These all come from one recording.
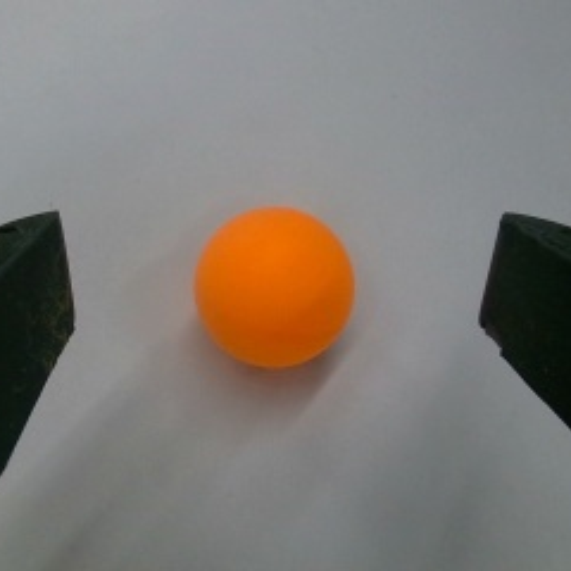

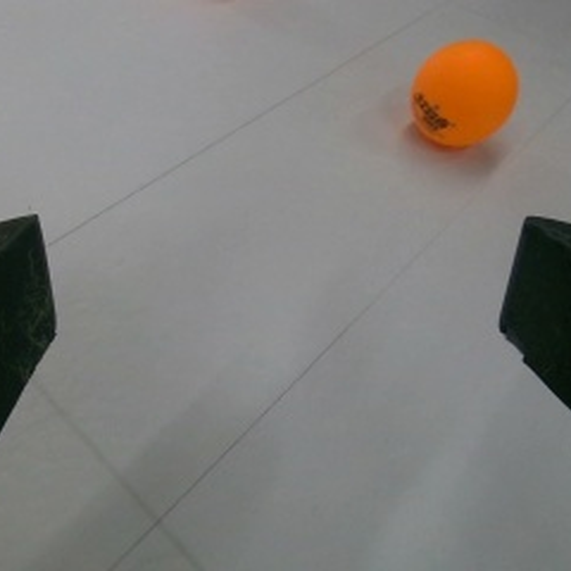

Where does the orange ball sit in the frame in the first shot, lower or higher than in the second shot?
lower
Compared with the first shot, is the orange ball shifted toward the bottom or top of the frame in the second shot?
top
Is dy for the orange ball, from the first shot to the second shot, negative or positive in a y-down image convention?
negative
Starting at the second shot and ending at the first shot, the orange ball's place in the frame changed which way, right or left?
left
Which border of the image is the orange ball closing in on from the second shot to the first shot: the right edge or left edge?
left edge
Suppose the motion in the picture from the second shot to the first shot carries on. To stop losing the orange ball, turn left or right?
left
